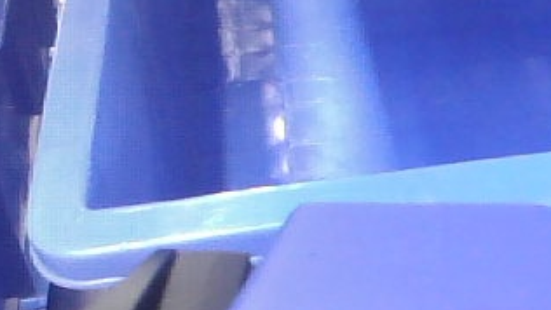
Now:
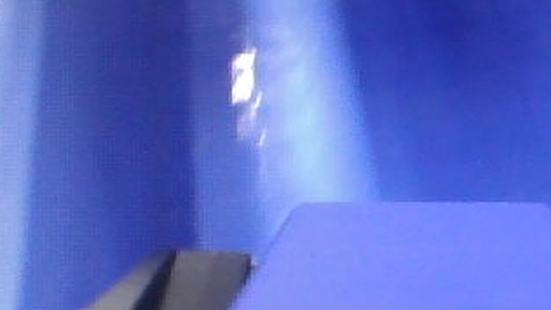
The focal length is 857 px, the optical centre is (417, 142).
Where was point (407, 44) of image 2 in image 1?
[421, 46]
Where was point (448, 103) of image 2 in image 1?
[460, 91]
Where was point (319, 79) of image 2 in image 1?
[341, 70]
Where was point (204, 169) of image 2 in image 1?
[233, 137]
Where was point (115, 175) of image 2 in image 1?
[161, 95]
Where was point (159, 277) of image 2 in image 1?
on the gripper
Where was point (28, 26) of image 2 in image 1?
out of view
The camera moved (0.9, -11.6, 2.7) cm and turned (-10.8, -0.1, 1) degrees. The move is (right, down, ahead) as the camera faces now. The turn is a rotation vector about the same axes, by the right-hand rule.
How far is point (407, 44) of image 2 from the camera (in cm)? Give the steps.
Match in image 1: (421, 46)
Lens distortion: small
Corrected for the turn = (421, 46) rotated by (10.8, 0.1, -1) degrees = (419, -123)
Shift in y = -123 - 44 = -167 px
Pixels from centre = -123 - 142 = -265 px
Depth = (focal length * move down - pixels from centre * move ahead) / shift = (857 * (-11.6) - (-265) * 2.7) / (-167) = (-9941.2 - (-715.5)) / (-167) = -9225.7 / (-167) = 55.2 cm
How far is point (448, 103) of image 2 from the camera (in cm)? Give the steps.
Match in image 1: (460, 91)
Lens distortion: small
Corrected for the turn = (460, 91) rotated by (10.8, 0.1, -1) degrees = (460, -76)
Shift in y = -76 - 103 = -179 px
Pixels from centre = -76 - 142 = -218 px
Depth = (focal length * move down - pixels from centre * move ahead) / shift = (857 * (-11.6) - (-218) * 2.7) / (-179) = (-9941.2 - (-588.6)) / (-179) = -9352.6 / (-179) = 52.2 cm
